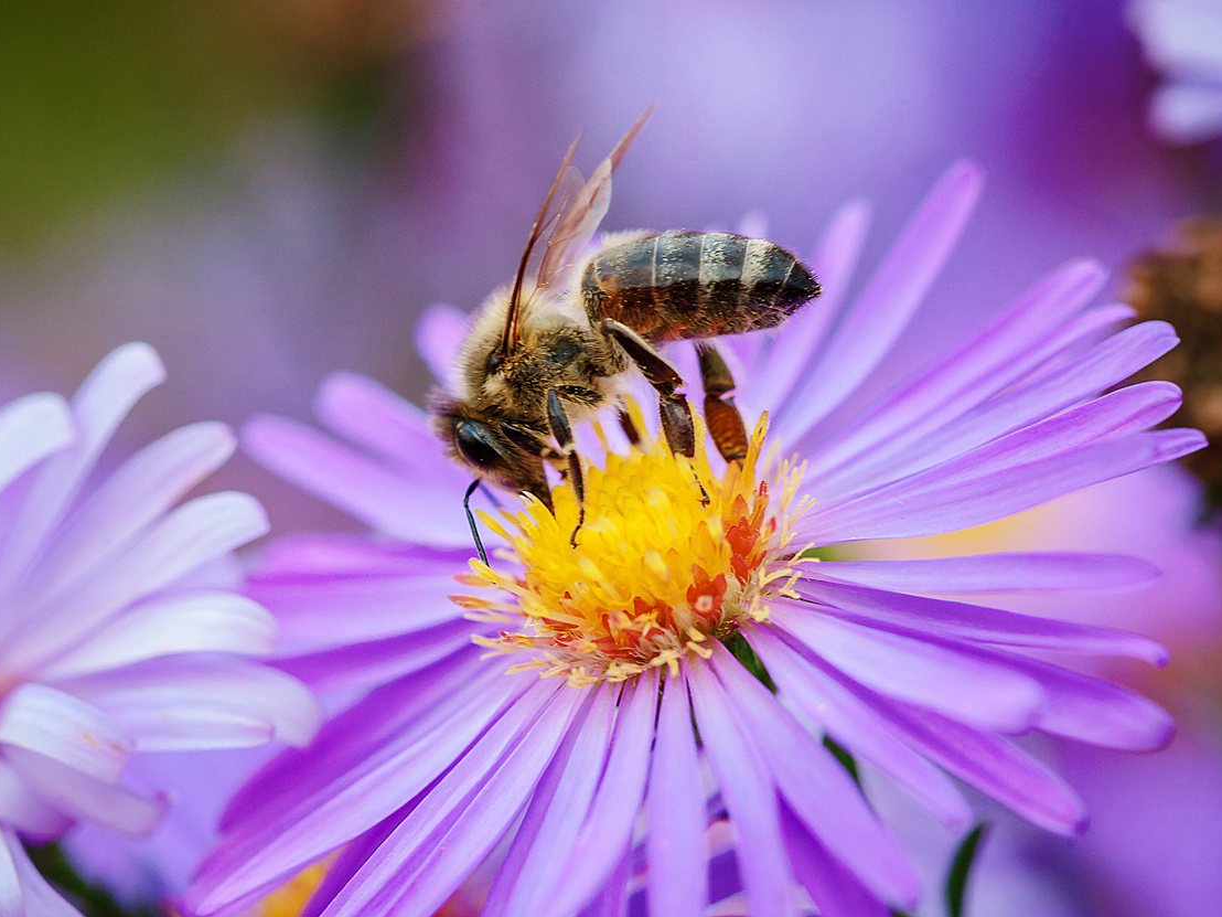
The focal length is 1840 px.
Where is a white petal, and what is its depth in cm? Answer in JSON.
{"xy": [75, 460], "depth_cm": 5.8}
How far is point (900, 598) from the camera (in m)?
0.053
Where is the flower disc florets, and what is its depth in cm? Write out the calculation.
Location: (641, 564)
Edge pixels: (476, 639), (801, 505)
Size in the image = √((801 − 476)² + (639 − 505)²) = 352 px
Real size ≈ 1.1 cm
Depth = focal length × real size / size in the image = 1840 × 1.1 / 352 = 5.8 cm
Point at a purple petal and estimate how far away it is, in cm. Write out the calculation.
Location: (993, 489)
Edge pixels: (804, 535), (1202, 439)
Size in the image = √((1202 − 804)² + (535 − 439)²) = 409 px
Real size ≈ 1.2 cm
Depth = focal length × real size / size in the image = 1840 × 1.2 / 409 = 5.4 cm
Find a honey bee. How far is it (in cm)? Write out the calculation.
Location: (606, 336)
Edge pixels: (441, 437), (765, 240)
Size in the image = √((765 − 441)² + (437 − 240)²) = 379 px
Real size ≈ 1.3 cm
Depth = focal length × real size / size in the image = 1840 × 1.3 / 379 = 6.3 cm
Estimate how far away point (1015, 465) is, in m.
0.052
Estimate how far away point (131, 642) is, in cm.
5.5
